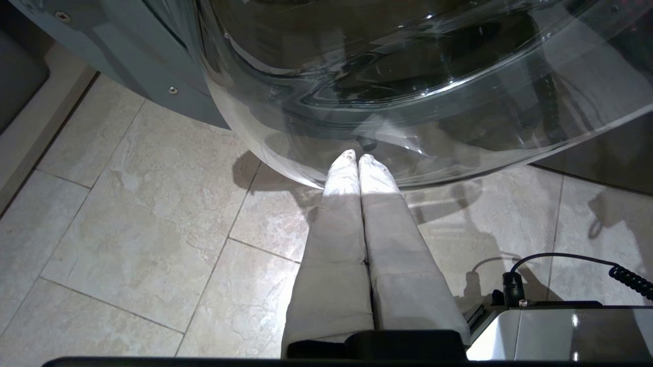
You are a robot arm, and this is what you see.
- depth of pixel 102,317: 26.3 in
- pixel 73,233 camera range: 28.0 in
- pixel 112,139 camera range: 30.2 in
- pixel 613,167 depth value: 29.9 in
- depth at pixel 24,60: 28.1 in
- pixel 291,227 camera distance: 28.4 in
